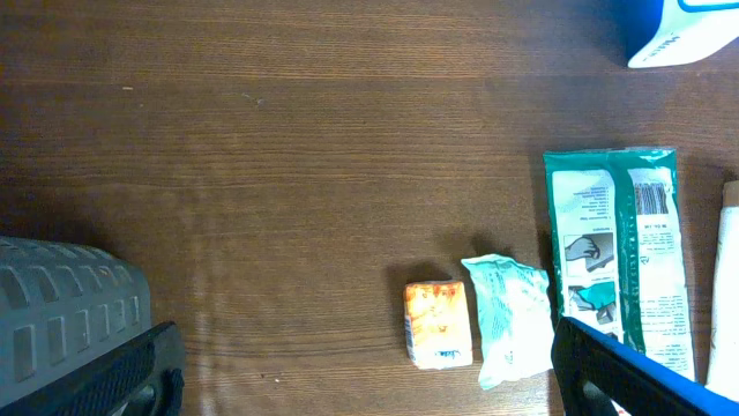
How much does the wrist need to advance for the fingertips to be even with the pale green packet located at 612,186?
26.5 cm
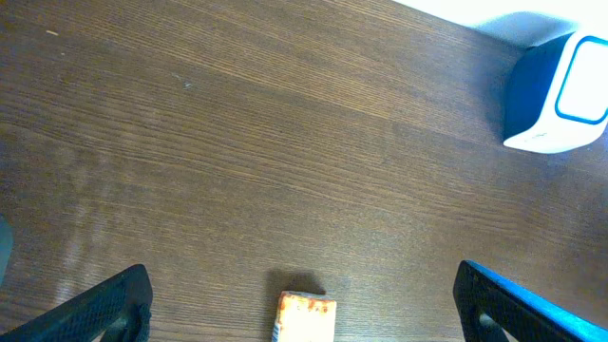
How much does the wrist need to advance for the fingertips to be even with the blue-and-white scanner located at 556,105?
25.8 cm
